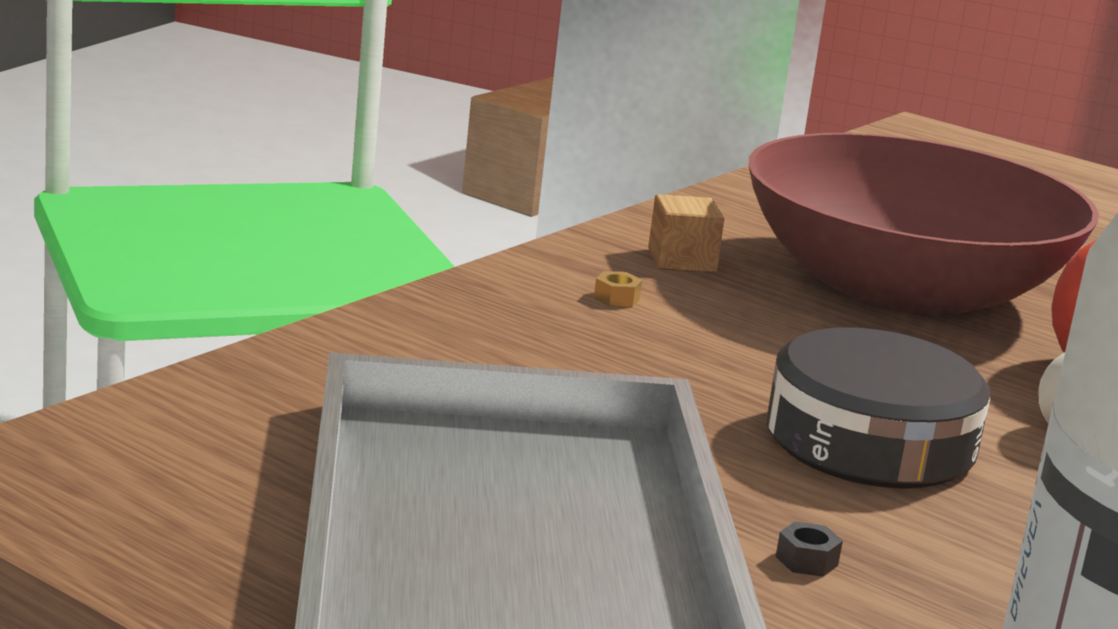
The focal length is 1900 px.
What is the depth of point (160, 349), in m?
3.011
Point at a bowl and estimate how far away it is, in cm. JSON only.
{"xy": [918, 206], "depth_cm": 100.0}
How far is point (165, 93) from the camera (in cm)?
435.6
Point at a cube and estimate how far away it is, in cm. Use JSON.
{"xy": [686, 233], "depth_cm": 92.5}
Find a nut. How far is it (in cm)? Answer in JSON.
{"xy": [809, 548], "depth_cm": 65.4}
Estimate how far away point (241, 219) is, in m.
2.249
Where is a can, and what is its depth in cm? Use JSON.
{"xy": [878, 407], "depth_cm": 71.6}
